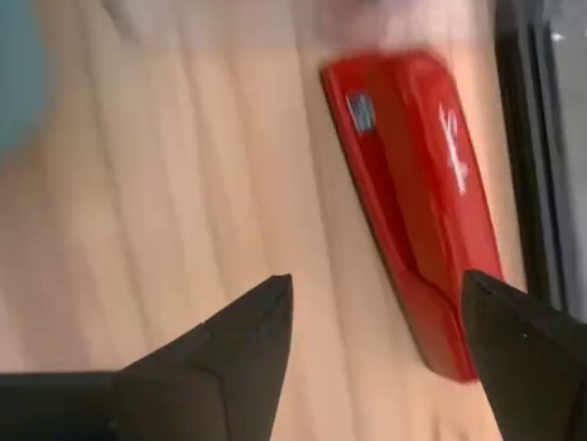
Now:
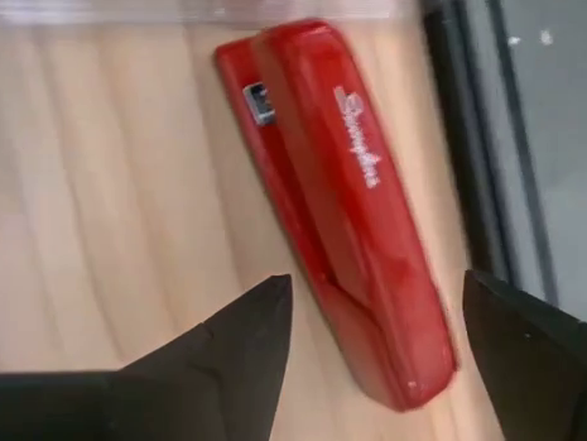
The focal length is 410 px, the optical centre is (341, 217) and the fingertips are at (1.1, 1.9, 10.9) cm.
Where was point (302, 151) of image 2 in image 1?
[403, 160]
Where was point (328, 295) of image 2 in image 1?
[408, 283]
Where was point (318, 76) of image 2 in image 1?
[424, 100]
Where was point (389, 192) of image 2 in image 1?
[474, 198]
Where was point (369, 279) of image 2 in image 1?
[450, 270]
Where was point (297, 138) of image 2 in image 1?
[403, 151]
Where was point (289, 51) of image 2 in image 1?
[401, 79]
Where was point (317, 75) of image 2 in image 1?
[423, 99]
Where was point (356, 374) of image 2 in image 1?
[423, 351]
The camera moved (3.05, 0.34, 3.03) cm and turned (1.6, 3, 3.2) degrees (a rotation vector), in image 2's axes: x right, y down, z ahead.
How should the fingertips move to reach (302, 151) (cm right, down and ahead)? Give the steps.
In image 1: (403, 160)
Lens distortion: small
Without the rotation = (403, 160) rotated by (-1.6, -3, -3.2) degrees = (378, 169)
Shift in x = 378 - 302 = 76 px
Pixels from centre = 378 - 341 = 37 px
Depth = (focal length · move right - pixels from centre · move ahead) / shift = (410 · 3.05 - 37 · 3.03) / 76 = (1250.5 - 112.11) / 76 = 1138.39 / 76 = 15.0 cm
Right of the camera = (x - centre x) · depth / focal length = (302 - 341) · 15.0 / 410 = -1.4 cm
Down from the camera = (y - centre y) · depth / focal length = (151 - 217) · 15.0 / 410 = -2.4 cm
Offset = (right, down, depth) - fingertips = (-1.4, -2.4, 15.0) - (1.1, 1.9, 10.9) = (-2.5, -4.3, 4.1) cm
Between the fingers? no
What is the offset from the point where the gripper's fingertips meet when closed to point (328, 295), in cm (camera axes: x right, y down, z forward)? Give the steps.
In image 1: (408, 283)
Lens distortion: small
Without the rotation = (408, 283) rotated by (-1.6, -3, -3.2) degrees = (390, 291)
Shift in x = 390 - 328 = 62 px
Pixels from centre = 390 - 341 = 49 px
Depth = (focal length · move right - pixels from centre · move ahead) / shift = (410 · 3.05 - 49 · 3.03) / 62 = (1250.5 - 148.47) / 62 = 1102.03 / 62 = 17.8 cm
Right of the camera = (x - centre x) · depth / focal length = (328 - 341) · 17.8 / 410 = -0.6 cm
Down from the camera = (y - centre y) · depth / focal length = (295 - 217) · 17.8 / 410 = 3.4 cm
Offset = (right, down, depth) - fingertips = (-0.6, 3.4, 17.8) - (1.1, 1.9, 10.9) = (-1.7, 1.5, 6.9) cm
Between the fingers? no
